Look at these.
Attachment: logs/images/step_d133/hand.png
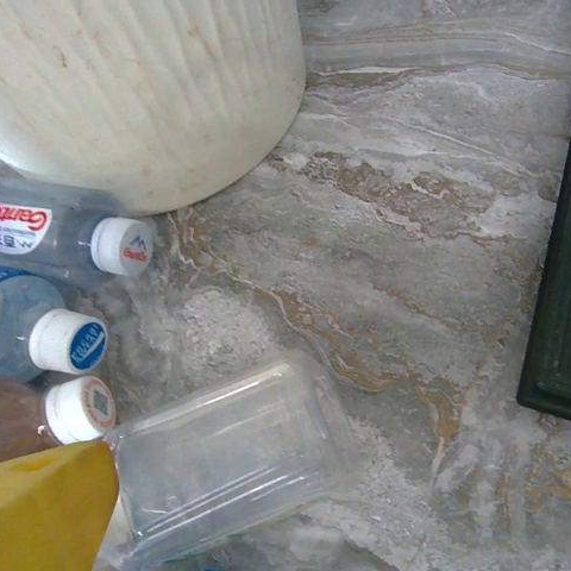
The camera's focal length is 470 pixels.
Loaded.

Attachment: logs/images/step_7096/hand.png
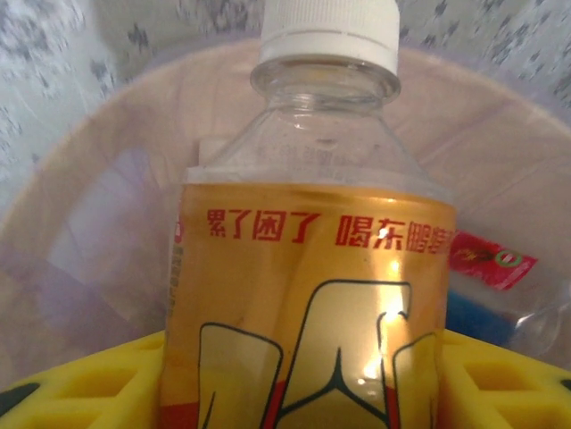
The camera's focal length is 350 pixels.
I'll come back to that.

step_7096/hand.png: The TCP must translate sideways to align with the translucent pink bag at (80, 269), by 9.8 cm left.
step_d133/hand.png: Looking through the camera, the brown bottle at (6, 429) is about 20.1 cm away.
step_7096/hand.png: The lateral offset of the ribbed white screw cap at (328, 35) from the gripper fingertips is 0.7 cm right.
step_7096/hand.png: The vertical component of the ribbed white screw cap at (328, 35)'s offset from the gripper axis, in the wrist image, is 7.4 cm up.
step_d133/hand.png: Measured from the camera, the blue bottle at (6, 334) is 22.4 cm away.
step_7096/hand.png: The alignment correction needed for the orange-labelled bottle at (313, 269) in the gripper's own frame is 0.3 cm right and 3.9 cm up.
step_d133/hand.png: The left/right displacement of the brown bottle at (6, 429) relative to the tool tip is 14.7 cm left.
